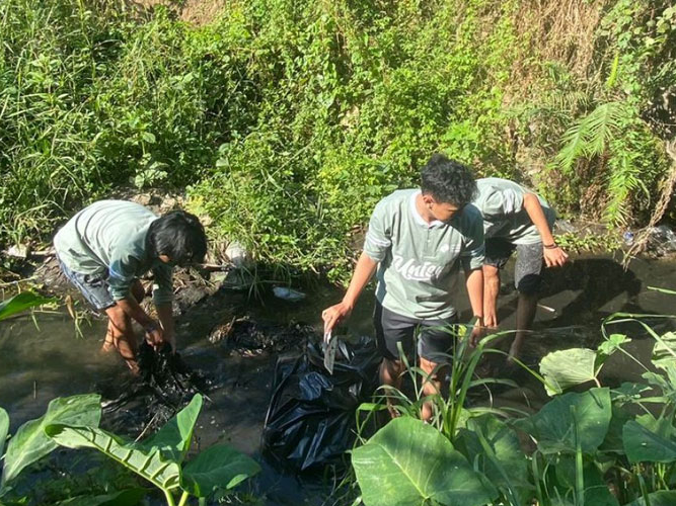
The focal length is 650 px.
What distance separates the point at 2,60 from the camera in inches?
250

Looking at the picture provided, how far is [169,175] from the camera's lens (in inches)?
253

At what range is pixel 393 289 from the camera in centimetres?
348

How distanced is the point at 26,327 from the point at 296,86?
12.5 feet

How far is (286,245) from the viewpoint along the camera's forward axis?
5.67 meters

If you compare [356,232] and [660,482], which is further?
[356,232]

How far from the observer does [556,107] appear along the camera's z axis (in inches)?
253

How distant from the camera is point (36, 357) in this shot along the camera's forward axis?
473cm

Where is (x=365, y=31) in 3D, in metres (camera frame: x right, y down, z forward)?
(0.30, -2.46, 7.16)

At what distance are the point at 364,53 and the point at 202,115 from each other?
1.85 m

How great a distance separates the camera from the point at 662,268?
6.12m

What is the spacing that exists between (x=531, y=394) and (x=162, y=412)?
238 centimetres

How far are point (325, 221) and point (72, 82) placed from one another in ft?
9.63

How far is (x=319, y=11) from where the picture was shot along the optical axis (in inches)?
287

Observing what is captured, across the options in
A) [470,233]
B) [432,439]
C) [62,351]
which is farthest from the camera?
[62,351]

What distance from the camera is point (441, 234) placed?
3.22 meters

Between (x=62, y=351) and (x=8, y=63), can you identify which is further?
(x=8, y=63)

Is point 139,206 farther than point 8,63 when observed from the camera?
No

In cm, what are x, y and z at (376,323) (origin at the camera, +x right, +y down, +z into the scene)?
(22, 41, 371)

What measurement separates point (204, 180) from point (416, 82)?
7.78 feet

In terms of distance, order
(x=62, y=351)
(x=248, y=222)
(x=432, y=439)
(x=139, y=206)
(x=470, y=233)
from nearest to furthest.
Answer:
(x=432, y=439) → (x=470, y=233) → (x=139, y=206) → (x=62, y=351) → (x=248, y=222)

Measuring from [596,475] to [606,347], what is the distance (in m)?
0.51

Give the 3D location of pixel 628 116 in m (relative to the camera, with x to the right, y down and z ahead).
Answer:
(2.65, -1.24, 5.82)
